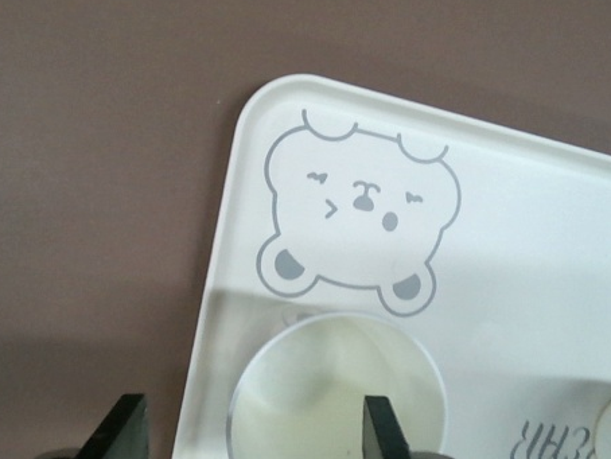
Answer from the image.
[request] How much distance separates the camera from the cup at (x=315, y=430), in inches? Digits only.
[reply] 9.5
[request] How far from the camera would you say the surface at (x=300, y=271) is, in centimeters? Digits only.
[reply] 25.2
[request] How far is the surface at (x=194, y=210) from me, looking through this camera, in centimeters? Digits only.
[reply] 24.3
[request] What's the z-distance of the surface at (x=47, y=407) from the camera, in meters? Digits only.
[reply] 0.228
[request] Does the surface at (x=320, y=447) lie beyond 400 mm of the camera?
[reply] nope
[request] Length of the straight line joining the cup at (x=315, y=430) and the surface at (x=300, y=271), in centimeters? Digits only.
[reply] 7.4
